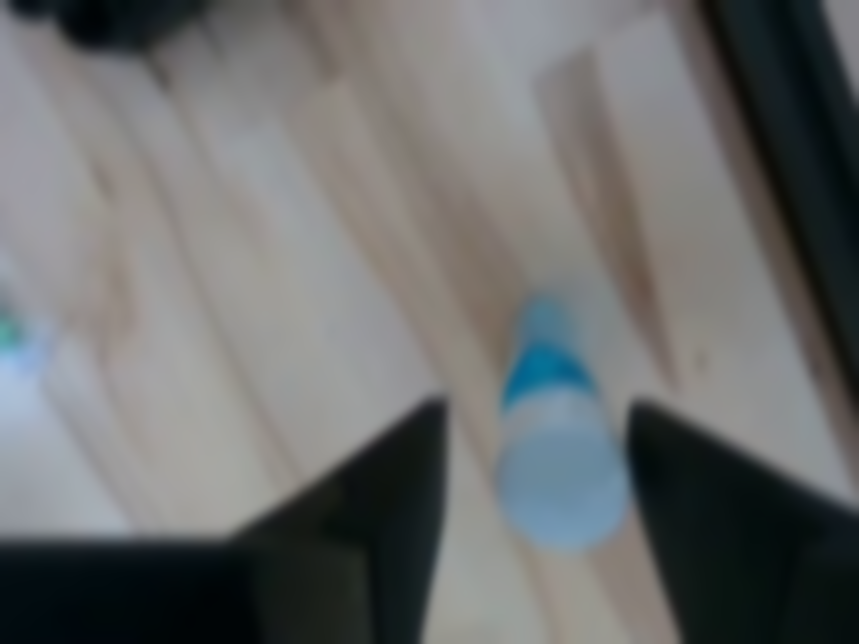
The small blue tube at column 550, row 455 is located 1.3 cm from the end effector's fingertips.
